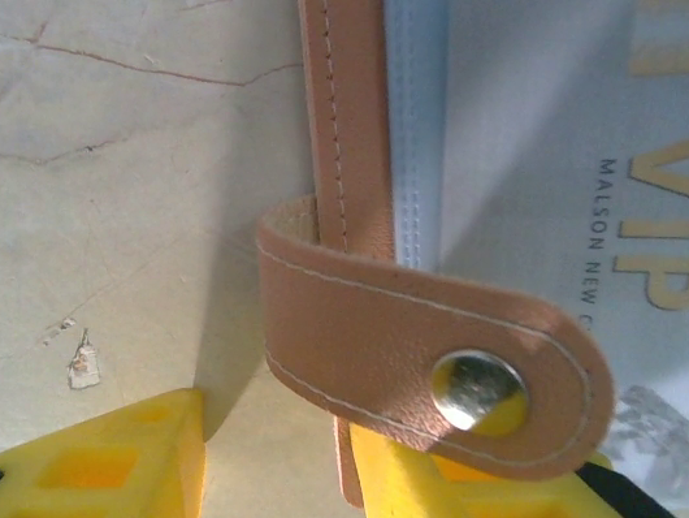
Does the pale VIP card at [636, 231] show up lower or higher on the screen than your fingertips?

Higher

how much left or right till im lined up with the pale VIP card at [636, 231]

Right: 5.2 centimeters

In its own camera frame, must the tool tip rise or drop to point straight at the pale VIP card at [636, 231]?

Up

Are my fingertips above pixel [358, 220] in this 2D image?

No

